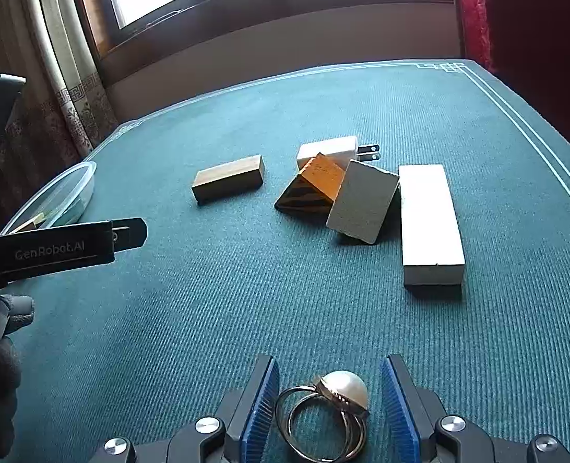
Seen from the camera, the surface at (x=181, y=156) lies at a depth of 37 cm.
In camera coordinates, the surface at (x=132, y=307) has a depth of 19 cm.
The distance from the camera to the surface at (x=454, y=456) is 6 cm.
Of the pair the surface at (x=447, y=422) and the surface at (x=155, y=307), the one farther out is the surface at (x=155, y=307).
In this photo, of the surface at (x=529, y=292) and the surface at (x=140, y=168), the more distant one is the surface at (x=140, y=168).
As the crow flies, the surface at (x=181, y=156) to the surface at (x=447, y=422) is 37 cm.
